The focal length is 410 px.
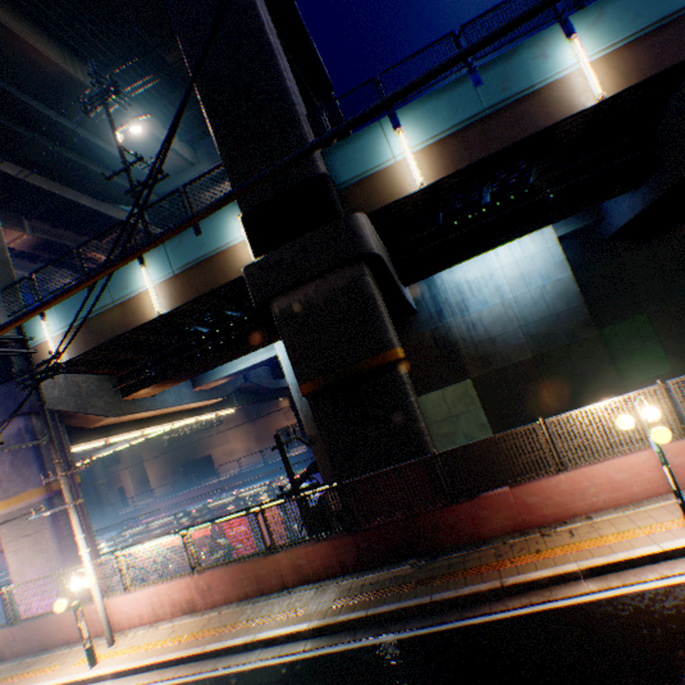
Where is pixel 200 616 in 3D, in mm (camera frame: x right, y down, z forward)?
(-3931, 7596, 11085)

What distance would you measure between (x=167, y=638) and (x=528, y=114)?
679 inches

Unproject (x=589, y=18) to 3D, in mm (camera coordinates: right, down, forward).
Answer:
(6681, -8735, 11389)

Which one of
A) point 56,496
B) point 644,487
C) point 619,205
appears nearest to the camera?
point 644,487

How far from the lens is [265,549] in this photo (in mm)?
10874

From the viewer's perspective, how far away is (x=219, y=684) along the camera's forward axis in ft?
26.2

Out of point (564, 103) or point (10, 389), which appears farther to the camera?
point (10, 389)

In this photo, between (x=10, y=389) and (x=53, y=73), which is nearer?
(x=10, y=389)

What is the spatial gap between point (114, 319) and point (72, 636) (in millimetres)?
10473

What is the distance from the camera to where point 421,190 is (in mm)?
12576

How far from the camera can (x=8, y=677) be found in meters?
11.7

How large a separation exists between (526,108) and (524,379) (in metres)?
12.1

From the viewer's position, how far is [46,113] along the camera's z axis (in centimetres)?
2218

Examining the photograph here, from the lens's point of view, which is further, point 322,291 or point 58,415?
point 58,415

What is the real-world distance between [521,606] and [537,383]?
1412 centimetres

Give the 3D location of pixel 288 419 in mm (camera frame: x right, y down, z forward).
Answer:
(-7654, 11033, 57991)

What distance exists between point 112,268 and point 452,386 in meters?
20.0

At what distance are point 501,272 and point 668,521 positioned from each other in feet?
46.9

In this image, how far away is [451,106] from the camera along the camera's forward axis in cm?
1228

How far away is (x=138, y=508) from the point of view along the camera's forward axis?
39416 mm

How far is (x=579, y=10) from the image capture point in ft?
39.5

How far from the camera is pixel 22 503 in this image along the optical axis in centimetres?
1532

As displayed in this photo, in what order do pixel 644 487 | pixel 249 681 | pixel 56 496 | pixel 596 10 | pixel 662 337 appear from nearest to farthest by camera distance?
pixel 249 681
pixel 644 487
pixel 596 10
pixel 56 496
pixel 662 337
